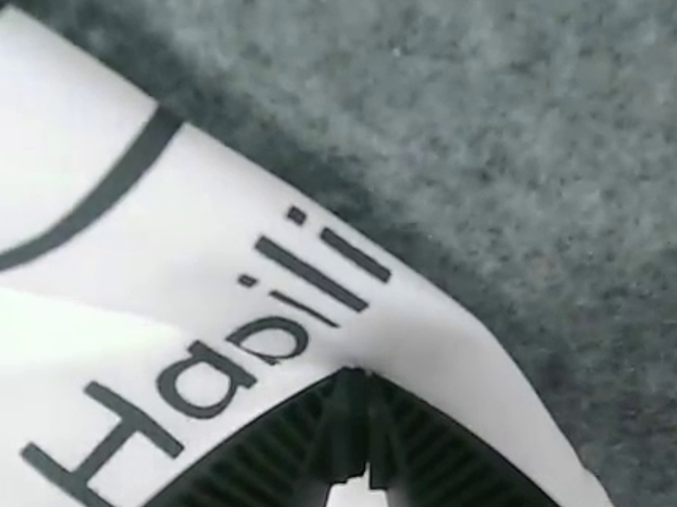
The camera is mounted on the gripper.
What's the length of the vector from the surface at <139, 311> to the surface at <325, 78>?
around 49 millimeters
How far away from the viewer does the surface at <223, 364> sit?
around 124 millimeters
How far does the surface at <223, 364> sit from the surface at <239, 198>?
around 32 millimeters
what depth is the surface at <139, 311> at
around 121 millimeters
